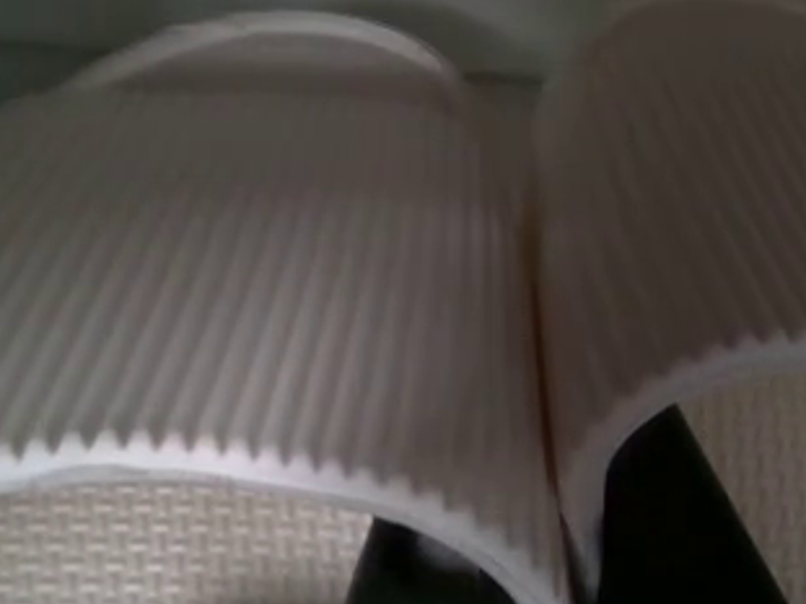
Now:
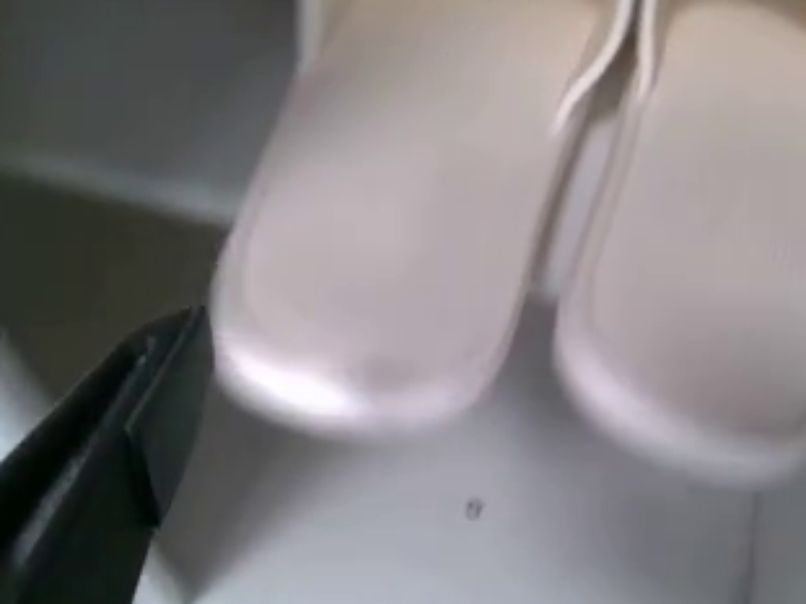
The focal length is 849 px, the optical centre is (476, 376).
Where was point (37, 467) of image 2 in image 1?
on the gripper
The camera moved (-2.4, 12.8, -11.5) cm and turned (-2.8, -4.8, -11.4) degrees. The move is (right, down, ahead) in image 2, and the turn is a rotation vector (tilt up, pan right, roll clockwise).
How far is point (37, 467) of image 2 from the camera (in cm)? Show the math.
In image 1: it moves with the camera, so can't triangulate
Depth ~ 8.7 cm
